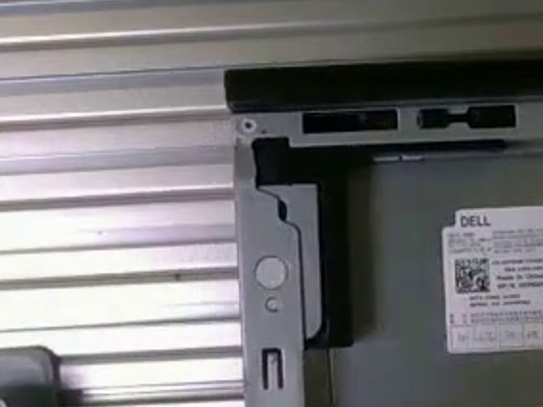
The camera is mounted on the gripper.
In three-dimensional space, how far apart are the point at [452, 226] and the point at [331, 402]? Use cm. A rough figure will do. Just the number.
6

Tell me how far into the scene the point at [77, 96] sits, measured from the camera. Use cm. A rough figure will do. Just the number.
39

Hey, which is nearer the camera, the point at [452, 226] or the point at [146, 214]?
point at [452, 226]

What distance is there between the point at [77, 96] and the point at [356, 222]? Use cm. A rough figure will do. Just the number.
21

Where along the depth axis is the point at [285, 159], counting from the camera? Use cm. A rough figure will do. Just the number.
22

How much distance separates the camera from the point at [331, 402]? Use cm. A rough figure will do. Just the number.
22

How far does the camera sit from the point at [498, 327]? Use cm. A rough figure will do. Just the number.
22

